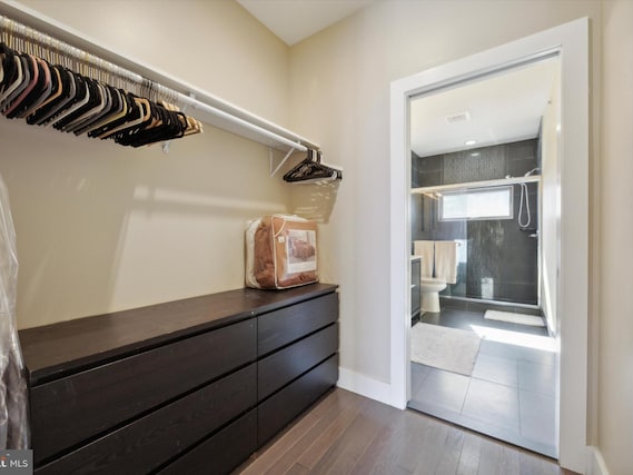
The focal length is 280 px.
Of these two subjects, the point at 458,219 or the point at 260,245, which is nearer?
the point at 260,245

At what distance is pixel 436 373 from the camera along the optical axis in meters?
2.26

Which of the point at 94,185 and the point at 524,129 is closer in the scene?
the point at 94,185

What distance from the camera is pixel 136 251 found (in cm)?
136

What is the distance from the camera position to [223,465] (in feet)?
3.96

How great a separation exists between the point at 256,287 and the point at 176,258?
537 mm

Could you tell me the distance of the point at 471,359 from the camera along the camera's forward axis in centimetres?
249

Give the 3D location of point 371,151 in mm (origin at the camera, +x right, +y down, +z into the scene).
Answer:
(375, -595, 1944)

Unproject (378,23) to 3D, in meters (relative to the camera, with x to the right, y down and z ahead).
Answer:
(0.42, -1.46, 1.91)

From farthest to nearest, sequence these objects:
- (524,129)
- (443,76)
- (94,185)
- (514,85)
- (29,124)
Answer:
(524,129) > (514,85) > (443,76) > (94,185) > (29,124)

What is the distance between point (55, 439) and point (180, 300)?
79 centimetres

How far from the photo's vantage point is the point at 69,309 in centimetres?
114

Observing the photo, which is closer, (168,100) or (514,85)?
(168,100)

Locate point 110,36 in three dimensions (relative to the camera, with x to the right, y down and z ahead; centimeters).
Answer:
(-96, -94, 128)

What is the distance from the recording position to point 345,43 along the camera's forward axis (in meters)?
2.06

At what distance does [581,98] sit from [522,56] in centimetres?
36

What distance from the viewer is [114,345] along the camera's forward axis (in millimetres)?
887

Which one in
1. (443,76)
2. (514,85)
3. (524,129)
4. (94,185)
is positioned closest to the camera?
(94,185)

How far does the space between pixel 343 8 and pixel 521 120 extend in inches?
103

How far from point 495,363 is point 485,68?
228cm

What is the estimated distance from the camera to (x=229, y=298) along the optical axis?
5.16ft

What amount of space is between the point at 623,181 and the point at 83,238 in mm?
2178

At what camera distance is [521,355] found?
257 cm
